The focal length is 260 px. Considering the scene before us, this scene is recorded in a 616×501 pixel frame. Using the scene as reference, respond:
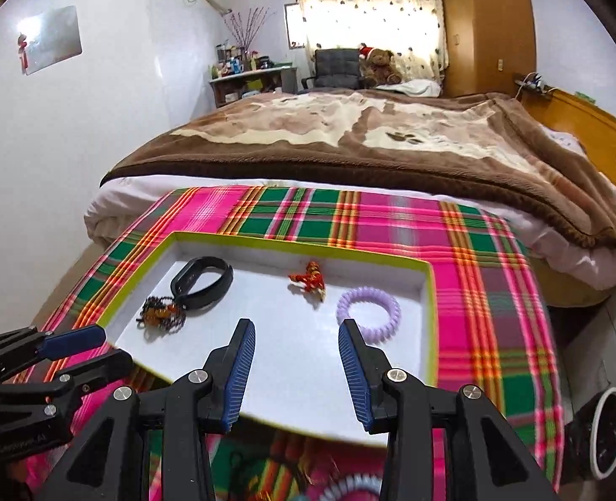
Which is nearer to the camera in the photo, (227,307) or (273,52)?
(227,307)

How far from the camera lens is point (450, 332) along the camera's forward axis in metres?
0.189

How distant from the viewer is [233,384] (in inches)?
2.96

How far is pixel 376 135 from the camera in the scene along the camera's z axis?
2.531 feet

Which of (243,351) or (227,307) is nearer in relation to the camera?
(243,351)

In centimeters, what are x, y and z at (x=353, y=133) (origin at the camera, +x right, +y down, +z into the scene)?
(15.5, -39.4, 80.4)

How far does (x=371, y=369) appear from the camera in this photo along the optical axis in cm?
8.1

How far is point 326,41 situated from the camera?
1.900m

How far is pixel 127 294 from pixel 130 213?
0.478 meters

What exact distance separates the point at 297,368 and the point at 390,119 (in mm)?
1064

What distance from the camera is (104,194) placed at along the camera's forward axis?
57.3cm

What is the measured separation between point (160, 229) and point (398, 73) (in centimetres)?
243.9

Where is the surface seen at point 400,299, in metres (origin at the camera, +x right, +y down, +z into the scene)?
(0.083, 0.043, 0.219)

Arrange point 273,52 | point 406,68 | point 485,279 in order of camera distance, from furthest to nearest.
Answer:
1. point 273,52
2. point 406,68
3. point 485,279

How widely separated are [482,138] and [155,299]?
1.196 m

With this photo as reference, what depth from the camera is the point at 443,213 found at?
310mm

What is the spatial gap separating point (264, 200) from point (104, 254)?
260 millimetres

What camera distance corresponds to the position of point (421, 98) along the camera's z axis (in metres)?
1.436

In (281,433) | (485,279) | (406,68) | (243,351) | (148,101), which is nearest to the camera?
(243,351)

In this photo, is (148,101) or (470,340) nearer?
(470,340)

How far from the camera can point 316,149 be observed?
2.011ft

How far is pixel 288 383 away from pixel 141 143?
1852 millimetres

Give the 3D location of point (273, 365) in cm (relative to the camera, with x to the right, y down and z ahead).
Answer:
(-2.6, 8.7, 18.2)
